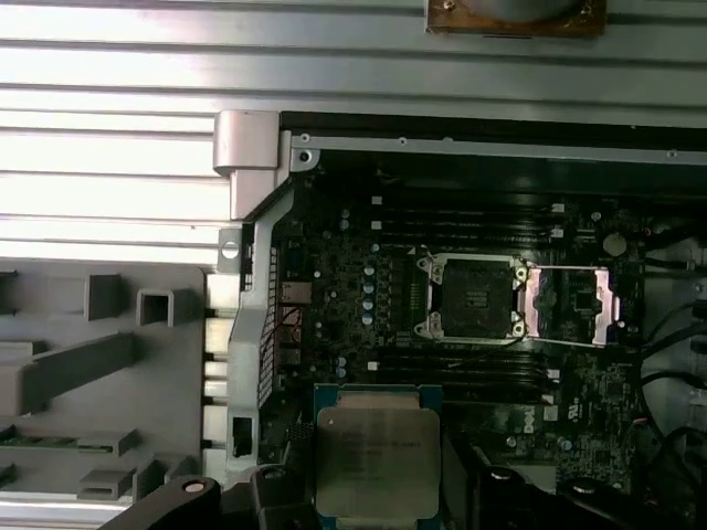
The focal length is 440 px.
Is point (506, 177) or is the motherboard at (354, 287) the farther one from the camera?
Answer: motherboard at (354, 287)
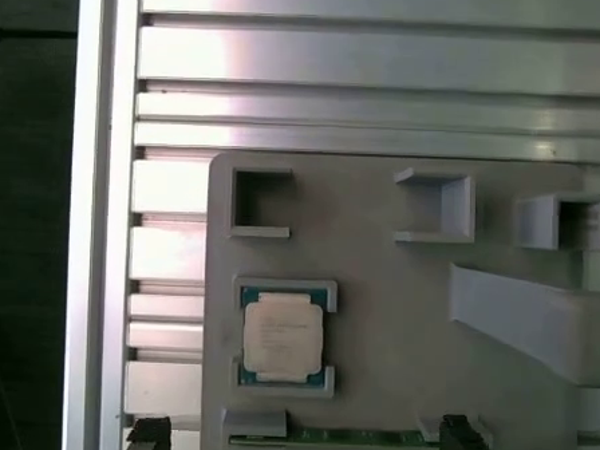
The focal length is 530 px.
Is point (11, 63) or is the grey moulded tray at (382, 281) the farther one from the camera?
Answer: point (11, 63)
